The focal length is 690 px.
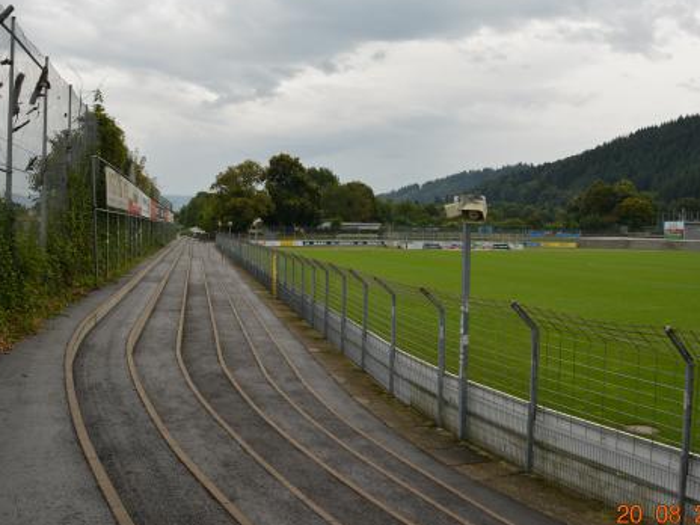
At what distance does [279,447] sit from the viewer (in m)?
8.23

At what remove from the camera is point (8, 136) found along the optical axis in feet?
52.0

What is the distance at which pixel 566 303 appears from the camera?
22.9 metres

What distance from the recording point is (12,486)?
664 cm

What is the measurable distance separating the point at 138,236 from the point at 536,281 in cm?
2773

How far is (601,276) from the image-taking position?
35.3 metres

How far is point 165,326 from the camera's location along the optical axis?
17384 millimetres

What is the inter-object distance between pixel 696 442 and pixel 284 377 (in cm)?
662

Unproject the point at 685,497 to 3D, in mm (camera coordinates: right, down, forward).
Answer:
(2792, 1952, 5665)

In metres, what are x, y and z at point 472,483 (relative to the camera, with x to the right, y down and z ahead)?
(1.30, 2.34, 7.30)

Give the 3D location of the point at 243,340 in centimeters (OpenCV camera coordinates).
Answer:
(-241, 177, 1590)

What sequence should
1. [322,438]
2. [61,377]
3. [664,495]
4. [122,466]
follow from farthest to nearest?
[61,377] → [322,438] → [122,466] → [664,495]

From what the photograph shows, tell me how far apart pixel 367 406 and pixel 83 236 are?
18.0 metres

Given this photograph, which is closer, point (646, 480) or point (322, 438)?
point (646, 480)

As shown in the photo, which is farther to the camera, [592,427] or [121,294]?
[121,294]

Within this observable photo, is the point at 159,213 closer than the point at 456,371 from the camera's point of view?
No

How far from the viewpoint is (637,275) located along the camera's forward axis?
119ft

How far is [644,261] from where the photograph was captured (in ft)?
166

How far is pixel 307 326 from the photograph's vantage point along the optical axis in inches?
733

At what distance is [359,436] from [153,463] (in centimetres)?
263

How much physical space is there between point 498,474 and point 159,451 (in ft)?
12.4

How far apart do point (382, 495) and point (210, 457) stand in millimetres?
2091

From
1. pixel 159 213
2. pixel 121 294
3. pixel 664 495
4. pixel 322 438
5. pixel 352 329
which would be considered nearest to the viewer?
pixel 664 495
